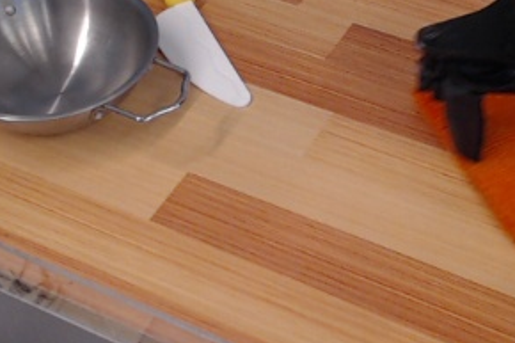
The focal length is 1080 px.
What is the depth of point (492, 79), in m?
0.433
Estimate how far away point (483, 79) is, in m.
0.434
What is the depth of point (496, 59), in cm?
41.7
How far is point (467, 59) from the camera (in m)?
0.439
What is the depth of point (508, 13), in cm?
43.0
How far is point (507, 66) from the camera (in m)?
0.437
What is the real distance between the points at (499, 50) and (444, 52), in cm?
2.1
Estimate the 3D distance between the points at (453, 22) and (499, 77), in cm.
2.9
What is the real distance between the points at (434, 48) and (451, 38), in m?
0.009
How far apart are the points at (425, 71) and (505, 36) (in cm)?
3.5
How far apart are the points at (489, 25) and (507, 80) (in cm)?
2.4
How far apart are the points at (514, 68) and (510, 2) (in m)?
0.026
